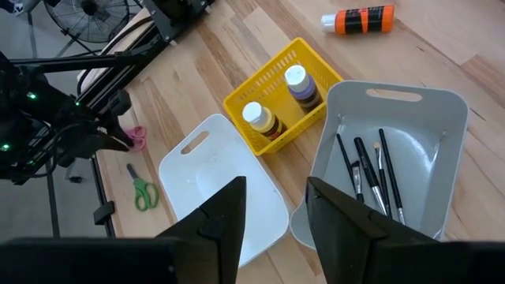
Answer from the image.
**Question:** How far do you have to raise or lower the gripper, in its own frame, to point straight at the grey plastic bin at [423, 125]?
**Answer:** 0.035 meters down

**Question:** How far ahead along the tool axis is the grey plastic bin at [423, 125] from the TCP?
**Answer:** 0.212 meters

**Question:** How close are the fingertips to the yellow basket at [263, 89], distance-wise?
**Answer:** 0.327 meters

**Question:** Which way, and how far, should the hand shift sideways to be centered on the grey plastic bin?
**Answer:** 0.202 meters to the right

